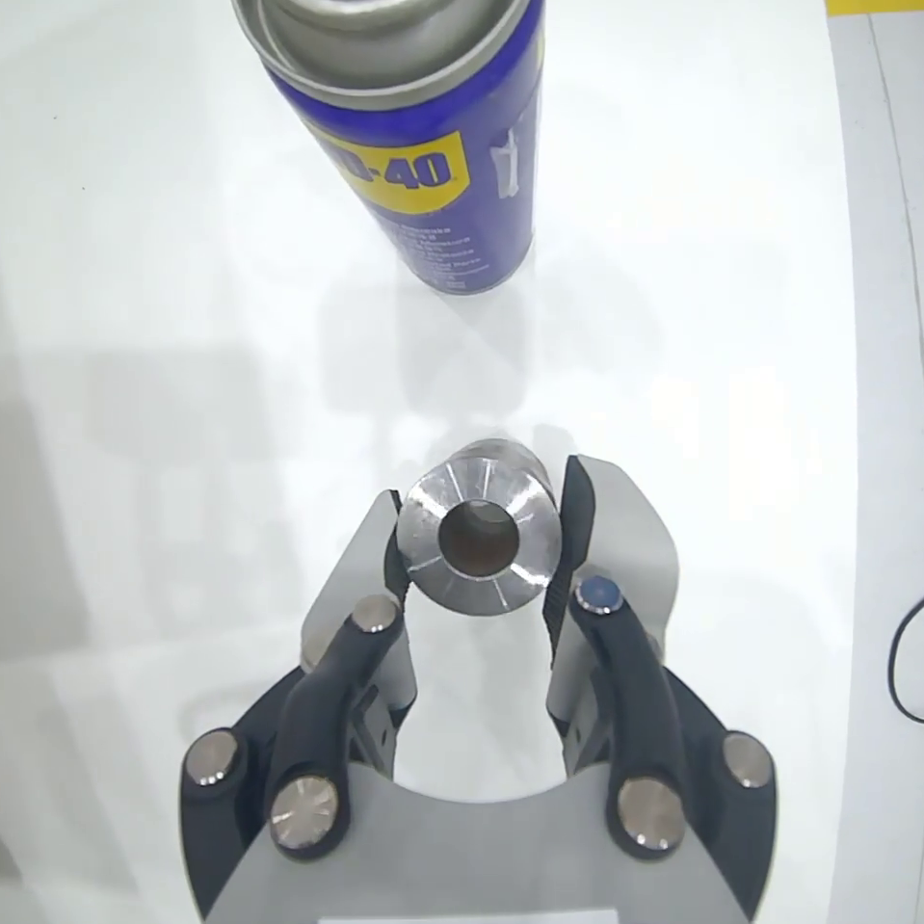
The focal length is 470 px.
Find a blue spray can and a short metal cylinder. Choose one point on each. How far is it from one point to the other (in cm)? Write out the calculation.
Blue spray can: at (421, 129), depth ≈ 6.6 cm
Short metal cylinder: at (484, 541), depth ≈ 10.3 cm
Difference in the image plane ≈ 6.7 cm
Depth difference = 10.3 − 6.6 = 3.7 cm
Straight-line distance = √(difference in the image plane² + depth difference²) = √(6.7² + 3.7²) = 7.7 cm
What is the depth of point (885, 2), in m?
0.60
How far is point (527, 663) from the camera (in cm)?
16.8
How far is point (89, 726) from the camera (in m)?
0.19
